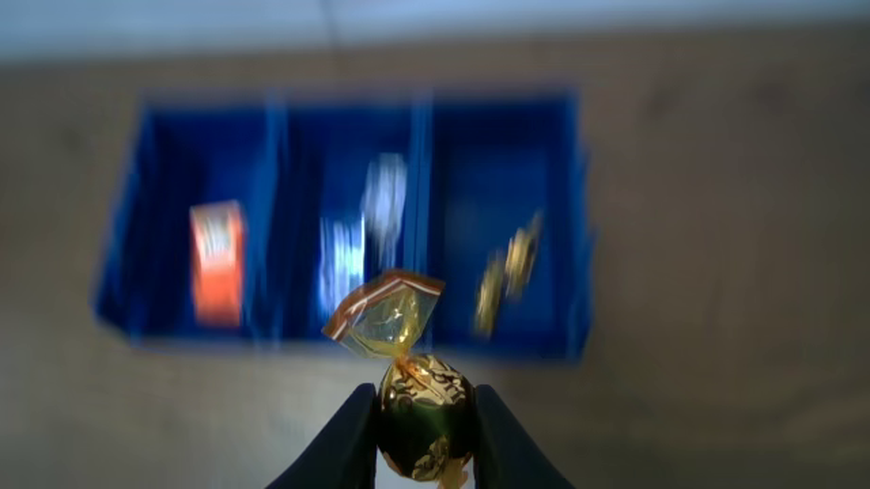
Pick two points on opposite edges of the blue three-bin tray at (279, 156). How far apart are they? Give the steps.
Actual size: about 29.5 cm
Edges: (113, 225), (586, 225)
Apparent size = 586 - 113 = 473 px
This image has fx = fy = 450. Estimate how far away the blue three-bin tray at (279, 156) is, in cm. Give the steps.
Depth = focal length * actual size / apparent size = 450 * 29.5 / 473 = 28.1 cm
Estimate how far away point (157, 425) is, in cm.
32.3
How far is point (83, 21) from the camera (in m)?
0.407
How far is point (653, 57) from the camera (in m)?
0.389
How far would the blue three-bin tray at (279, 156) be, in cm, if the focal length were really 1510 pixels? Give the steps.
Depth = focal length * actual size / apparent size = 1510 * 29.5 / 473 = 94.2 cm
